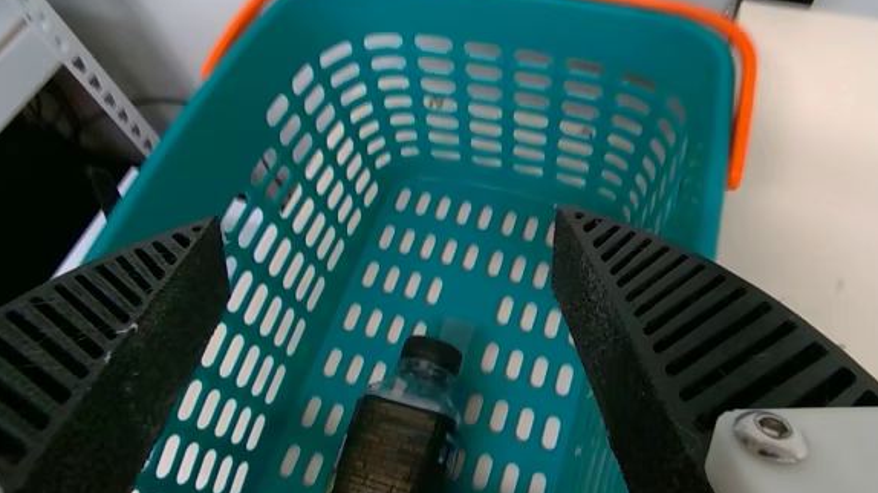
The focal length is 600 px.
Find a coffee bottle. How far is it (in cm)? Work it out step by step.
Pixel: (380, 487)
Edge pixels: (342, 458), (442, 492)
Size in the image = √((442 - 342)² + (492 - 458)²) = 106 px
Actual size ≈ 6.1 cm
Depth = focal length · actual size / size in the image = 600 · 6.1 / 106 = 34.5 cm
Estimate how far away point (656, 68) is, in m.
0.320
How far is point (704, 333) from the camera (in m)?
0.090
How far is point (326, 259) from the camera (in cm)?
43.4
